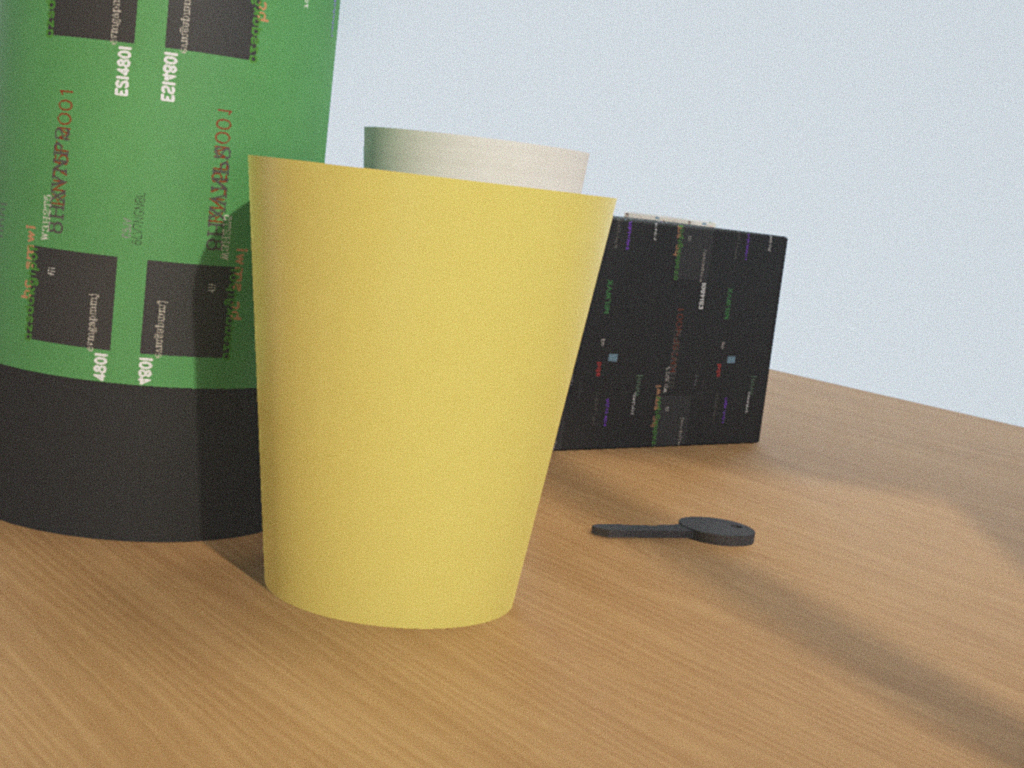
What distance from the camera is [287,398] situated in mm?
311

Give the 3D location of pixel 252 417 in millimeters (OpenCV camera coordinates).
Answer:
(-68, 9, 370)

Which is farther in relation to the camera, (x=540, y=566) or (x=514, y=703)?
(x=540, y=566)

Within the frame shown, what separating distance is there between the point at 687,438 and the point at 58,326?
31.4 centimetres

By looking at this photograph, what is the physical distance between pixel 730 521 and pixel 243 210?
0.611 ft

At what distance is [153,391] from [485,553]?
97 millimetres

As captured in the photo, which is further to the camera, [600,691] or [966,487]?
[966,487]

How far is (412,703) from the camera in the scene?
0.27 m

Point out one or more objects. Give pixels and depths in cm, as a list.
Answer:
- cup [410,382]: 29.9 cm

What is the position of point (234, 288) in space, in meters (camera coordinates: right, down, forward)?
(-0.070, -0.024, 0.358)

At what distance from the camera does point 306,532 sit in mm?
314

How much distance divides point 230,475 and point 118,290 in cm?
5.6

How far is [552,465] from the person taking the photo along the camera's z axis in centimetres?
52.3

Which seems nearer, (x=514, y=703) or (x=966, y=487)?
(x=514, y=703)

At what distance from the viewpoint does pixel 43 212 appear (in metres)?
0.35

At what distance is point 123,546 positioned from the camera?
1.156 feet

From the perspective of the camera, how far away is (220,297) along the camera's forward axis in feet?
1.17

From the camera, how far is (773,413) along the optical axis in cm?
73.4
